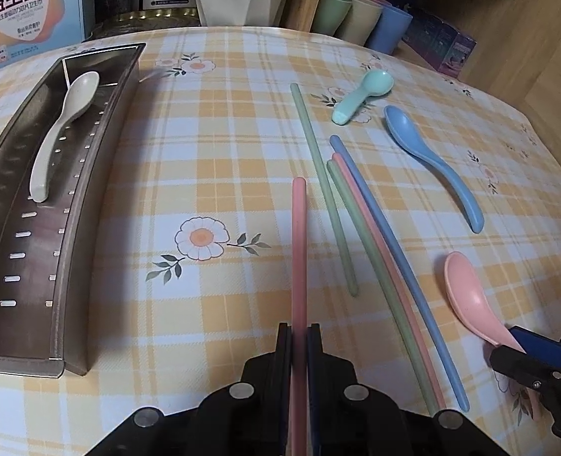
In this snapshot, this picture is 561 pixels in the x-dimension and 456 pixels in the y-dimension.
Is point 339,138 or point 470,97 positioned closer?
point 339,138

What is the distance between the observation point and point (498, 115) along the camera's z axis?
45.3 cm

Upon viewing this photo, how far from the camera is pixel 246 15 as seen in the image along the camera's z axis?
1.218 ft

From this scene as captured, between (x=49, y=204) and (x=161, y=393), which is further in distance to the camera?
(x=49, y=204)

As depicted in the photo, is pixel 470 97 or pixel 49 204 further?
pixel 470 97

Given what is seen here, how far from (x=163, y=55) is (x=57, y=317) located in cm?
32.8

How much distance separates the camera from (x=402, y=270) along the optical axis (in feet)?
0.61

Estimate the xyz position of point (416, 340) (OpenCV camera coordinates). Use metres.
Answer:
(0.080, 0.065, 0.160)

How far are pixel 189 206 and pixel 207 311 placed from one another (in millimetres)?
70

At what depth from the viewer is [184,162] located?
0.21 m

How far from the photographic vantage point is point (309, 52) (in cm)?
36.7

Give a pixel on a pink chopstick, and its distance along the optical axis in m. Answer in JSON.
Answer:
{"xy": [298, 245], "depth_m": 0.167}

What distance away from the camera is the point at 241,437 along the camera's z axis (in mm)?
63

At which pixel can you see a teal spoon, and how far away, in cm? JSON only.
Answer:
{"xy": [362, 95], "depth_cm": 28.4}

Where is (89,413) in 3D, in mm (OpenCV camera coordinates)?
(-93, 85, 106)

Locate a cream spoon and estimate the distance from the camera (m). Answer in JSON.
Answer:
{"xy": [80, 94], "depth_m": 0.220}

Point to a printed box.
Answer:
[24, 15]

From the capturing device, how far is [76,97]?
0.714 ft

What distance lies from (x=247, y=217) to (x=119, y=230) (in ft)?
0.26

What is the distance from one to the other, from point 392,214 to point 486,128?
1.059ft

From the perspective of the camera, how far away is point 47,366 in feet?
0.27

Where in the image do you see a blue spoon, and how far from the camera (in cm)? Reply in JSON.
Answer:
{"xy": [430, 160], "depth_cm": 25.1}
